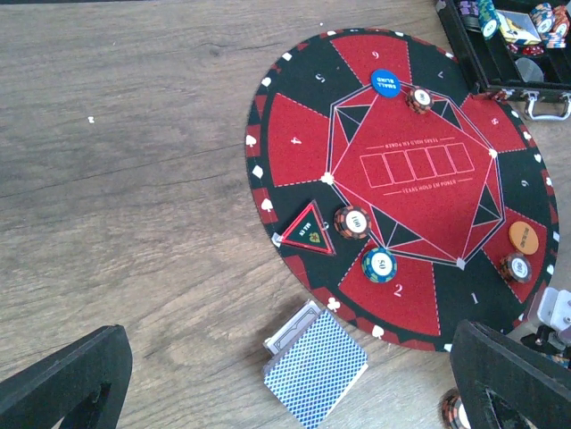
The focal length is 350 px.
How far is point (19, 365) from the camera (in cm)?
29.1
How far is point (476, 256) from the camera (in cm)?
46.3
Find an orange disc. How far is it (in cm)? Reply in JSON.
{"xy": [524, 239], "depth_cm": 49.4}
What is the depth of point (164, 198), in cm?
37.2
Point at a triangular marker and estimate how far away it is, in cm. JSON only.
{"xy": [306, 232], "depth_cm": 40.0}
